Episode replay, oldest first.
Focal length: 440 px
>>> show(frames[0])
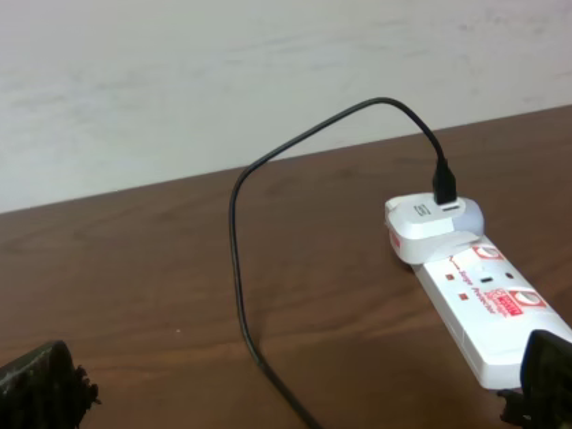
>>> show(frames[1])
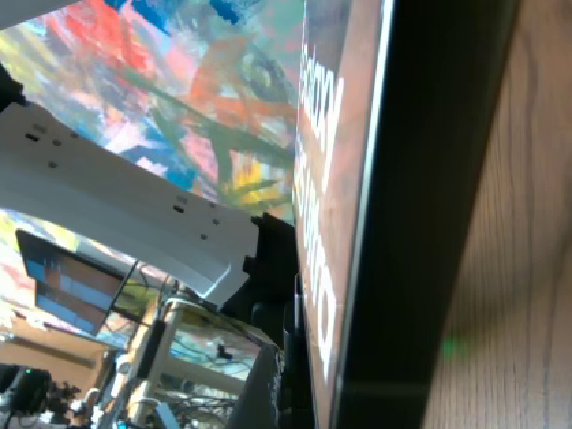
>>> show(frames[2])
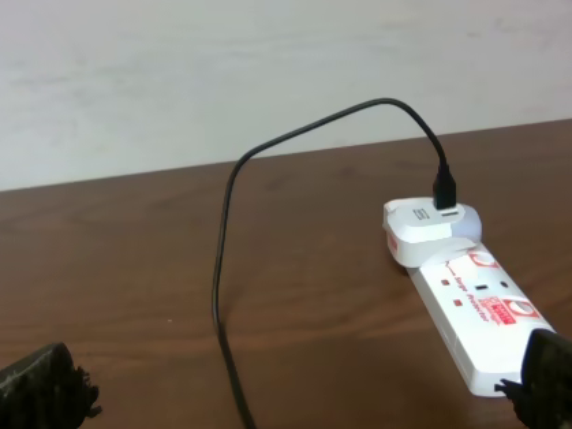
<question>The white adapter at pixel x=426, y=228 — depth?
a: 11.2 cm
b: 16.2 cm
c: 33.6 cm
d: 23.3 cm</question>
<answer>c</answer>
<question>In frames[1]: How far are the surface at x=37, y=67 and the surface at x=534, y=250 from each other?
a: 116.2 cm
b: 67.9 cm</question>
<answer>a</answer>
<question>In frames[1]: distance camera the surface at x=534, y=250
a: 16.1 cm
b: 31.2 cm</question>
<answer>b</answer>
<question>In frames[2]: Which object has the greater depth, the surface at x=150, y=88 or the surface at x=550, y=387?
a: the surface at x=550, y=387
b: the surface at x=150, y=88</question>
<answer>b</answer>
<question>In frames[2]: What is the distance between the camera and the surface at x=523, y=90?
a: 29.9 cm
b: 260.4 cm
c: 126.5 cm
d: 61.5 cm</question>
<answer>d</answer>
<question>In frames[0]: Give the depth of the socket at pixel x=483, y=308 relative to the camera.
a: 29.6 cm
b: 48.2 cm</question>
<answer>a</answer>
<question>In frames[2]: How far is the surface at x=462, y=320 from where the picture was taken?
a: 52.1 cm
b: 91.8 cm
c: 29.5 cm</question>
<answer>c</answer>
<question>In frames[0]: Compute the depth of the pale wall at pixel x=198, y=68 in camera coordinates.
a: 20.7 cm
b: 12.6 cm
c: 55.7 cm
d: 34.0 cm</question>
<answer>c</answer>
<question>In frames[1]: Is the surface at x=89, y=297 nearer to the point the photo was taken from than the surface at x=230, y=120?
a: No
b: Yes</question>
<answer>a</answer>
